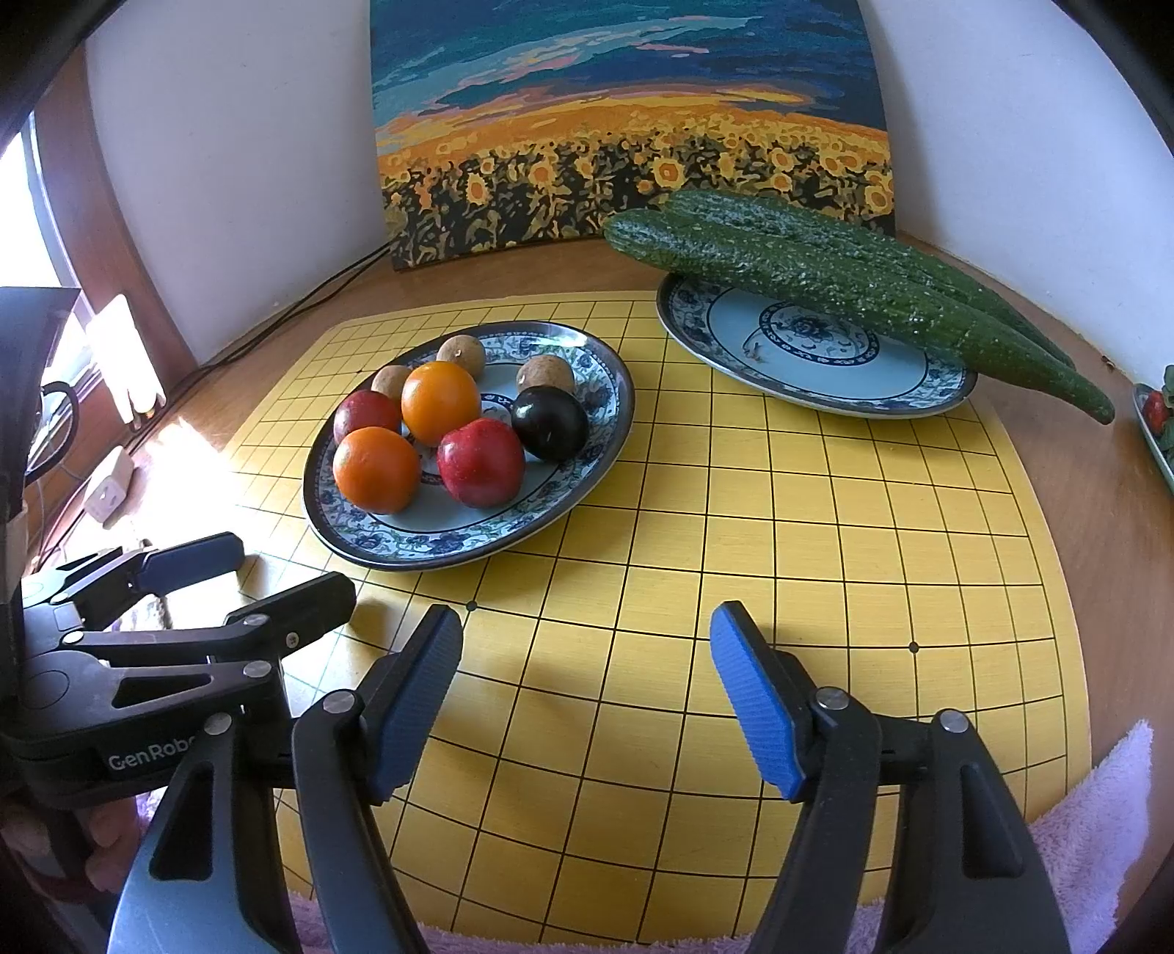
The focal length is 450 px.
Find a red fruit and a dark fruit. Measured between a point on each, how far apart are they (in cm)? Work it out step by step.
Red fruit: at (478, 459), depth ≈ 14.2 cm
Dark fruit: at (552, 425), depth ≈ 15.4 cm
Difference across the image ≈ 2.6 cm
Depth difference = 15.4 - 14.2 = 1.2 cm
Straight-line distance = sqrt(difference across the image^2 + depth difference^2) = sqrt(2.6^2 + 1.2^2) = 2.9 cm
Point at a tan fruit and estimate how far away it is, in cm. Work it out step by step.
Pixel: (544, 369)
Edge pixels: (518, 371), (574, 375)
Span in the image = sqrt((574 - 518)^2 + (375 - 371)^2) = 56 px
Actual span ≈ 2.3 cm
Depth = focal length * actual span / span in the image = 450 * 2.3 / 56 = 18.5 cm
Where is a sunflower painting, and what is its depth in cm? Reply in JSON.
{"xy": [527, 120], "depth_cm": 29.7}
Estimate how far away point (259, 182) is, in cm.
30.9
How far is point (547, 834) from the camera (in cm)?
9.1
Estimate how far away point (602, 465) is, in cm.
14.8
